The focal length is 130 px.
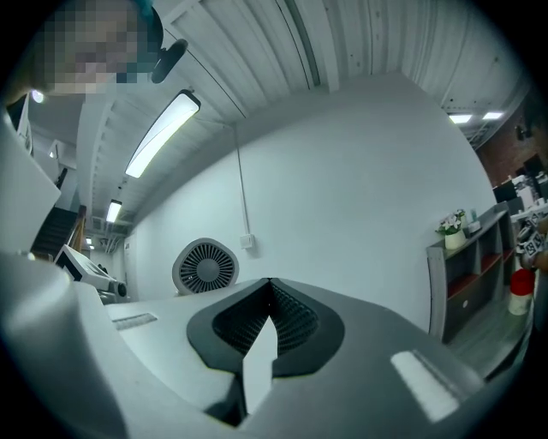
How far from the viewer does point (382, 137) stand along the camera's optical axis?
59.0cm

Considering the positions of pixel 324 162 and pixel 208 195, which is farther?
pixel 208 195

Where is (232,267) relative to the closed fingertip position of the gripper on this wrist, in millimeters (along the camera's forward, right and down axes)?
(35, -41, 4)

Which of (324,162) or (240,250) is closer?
(324,162)

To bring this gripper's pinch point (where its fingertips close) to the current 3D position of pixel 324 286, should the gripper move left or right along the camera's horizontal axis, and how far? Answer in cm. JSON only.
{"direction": "right", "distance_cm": 26.7}

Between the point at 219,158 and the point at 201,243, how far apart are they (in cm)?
123.2

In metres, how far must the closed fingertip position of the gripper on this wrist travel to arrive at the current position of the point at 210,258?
0.069

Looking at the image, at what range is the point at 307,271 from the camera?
0.655m

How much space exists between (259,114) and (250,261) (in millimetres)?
1277

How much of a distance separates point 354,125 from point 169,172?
87.61 inches

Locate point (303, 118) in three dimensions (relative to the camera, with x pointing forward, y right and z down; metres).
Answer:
(0.833, 0.224, -0.759)

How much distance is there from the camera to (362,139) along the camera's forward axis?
641 mm

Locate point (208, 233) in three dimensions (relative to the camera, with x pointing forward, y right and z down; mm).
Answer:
(991, -539, 127)

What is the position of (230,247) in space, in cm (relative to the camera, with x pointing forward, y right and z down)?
(87.7, -30.7, 20.6)

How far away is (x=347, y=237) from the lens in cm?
60.7

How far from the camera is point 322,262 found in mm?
634

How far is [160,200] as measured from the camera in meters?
1.560

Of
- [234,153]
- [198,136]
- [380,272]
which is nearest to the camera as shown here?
[380,272]

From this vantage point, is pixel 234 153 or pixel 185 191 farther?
pixel 185 191

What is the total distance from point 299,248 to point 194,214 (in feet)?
3.283

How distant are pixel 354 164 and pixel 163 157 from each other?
2.001m

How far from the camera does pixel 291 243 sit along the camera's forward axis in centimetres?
71.8

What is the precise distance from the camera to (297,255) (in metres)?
0.693

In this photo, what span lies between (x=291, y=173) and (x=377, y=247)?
2.105 ft

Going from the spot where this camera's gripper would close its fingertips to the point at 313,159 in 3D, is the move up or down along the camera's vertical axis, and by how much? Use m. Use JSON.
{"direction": "up", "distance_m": 0.417}

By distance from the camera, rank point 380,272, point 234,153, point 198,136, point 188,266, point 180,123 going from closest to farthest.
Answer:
point 188,266 → point 380,272 → point 180,123 → point 234,153 → point 198,136

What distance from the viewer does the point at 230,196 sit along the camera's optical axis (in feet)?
3.145
